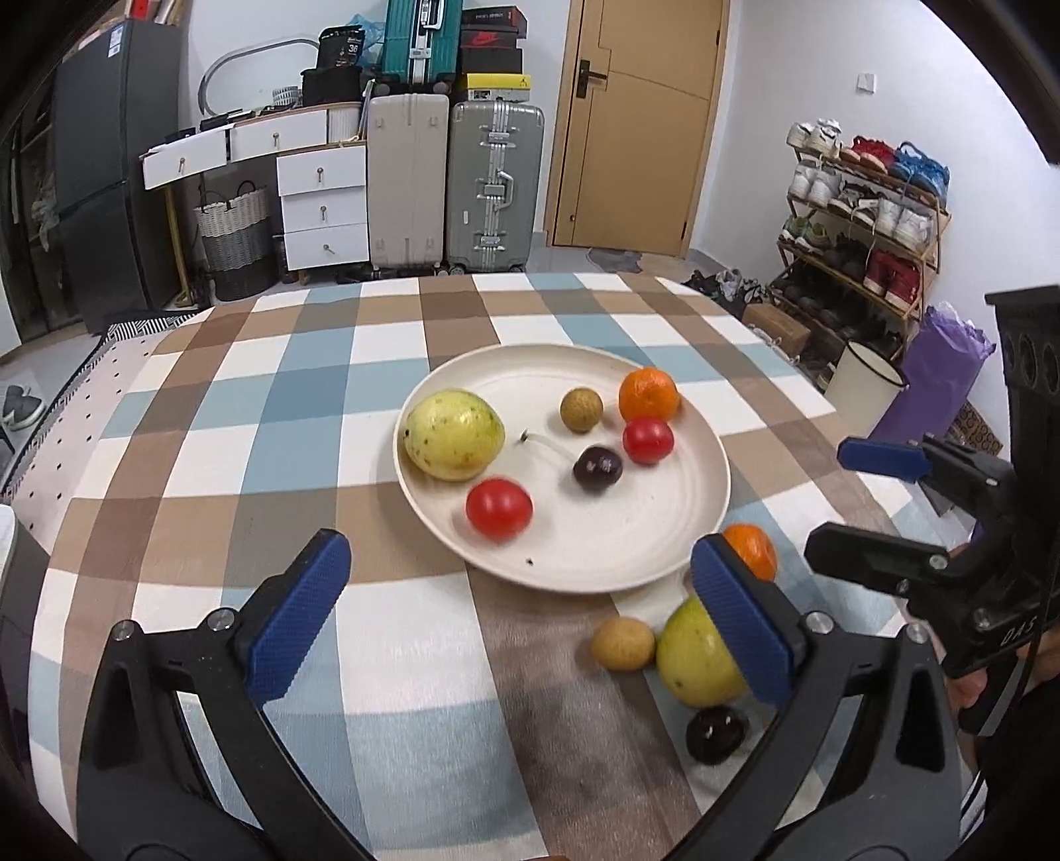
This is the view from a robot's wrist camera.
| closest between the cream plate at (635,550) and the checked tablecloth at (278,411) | cream plate |
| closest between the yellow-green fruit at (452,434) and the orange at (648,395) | yellow-green fruit |
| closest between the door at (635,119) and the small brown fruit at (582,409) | small brown fruit |
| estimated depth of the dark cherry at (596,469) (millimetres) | 222 |
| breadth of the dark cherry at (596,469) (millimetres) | 28 |
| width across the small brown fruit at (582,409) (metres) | 0.030 |
